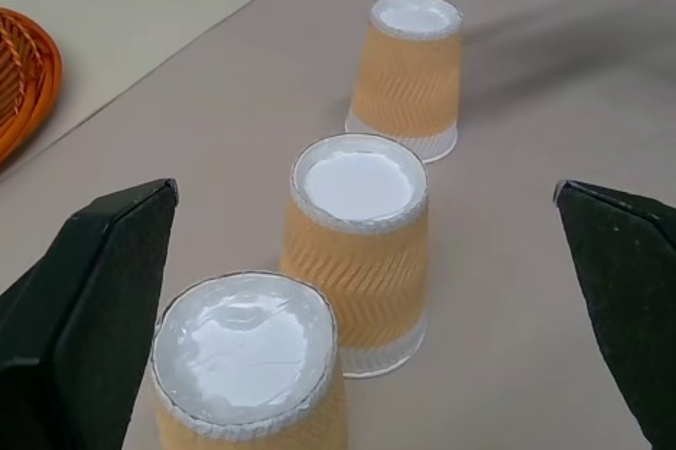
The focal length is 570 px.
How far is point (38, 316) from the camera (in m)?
0.06
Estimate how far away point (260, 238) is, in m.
0.29
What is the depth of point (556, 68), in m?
0.43
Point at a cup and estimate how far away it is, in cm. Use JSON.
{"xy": [354, 240], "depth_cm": 20.0}
